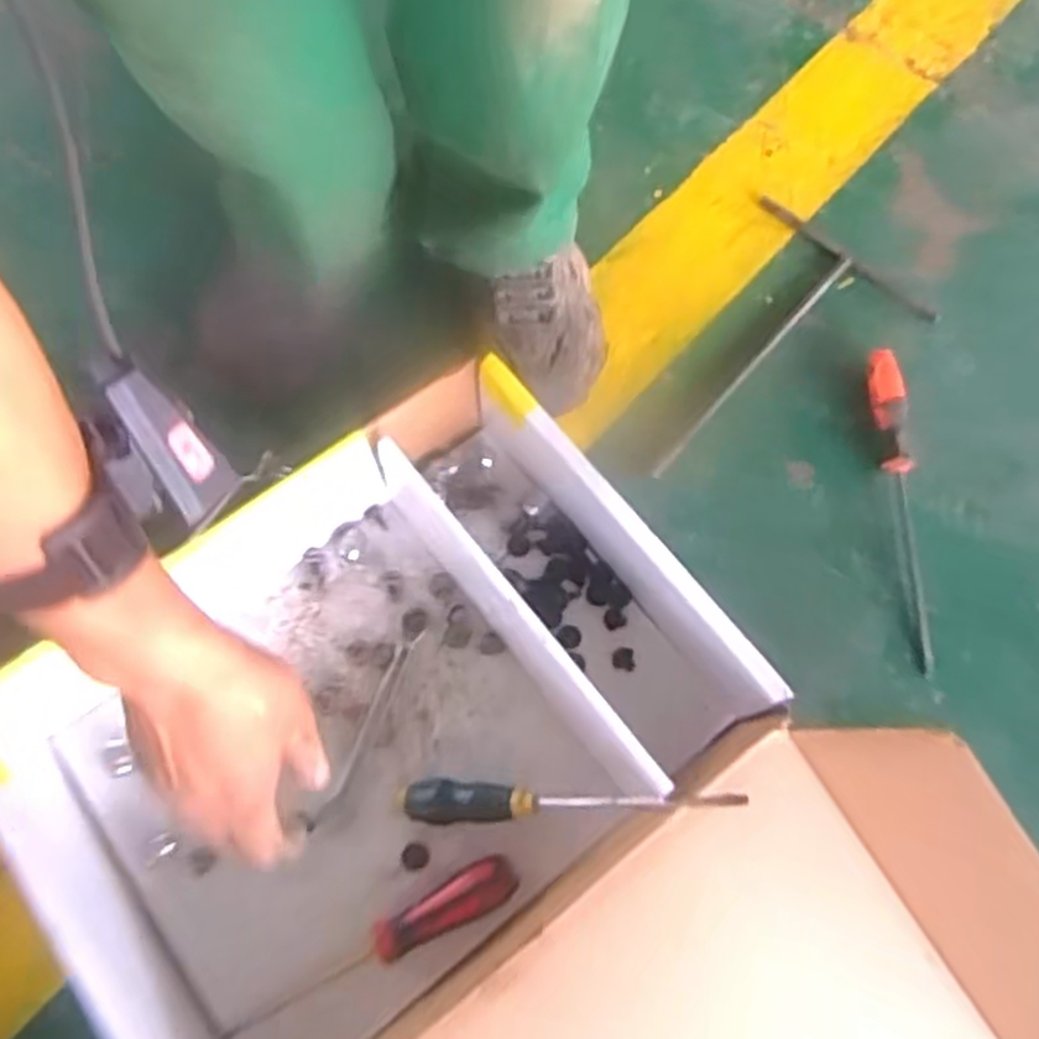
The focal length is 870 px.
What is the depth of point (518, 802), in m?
0.575
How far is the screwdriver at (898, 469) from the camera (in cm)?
71.9
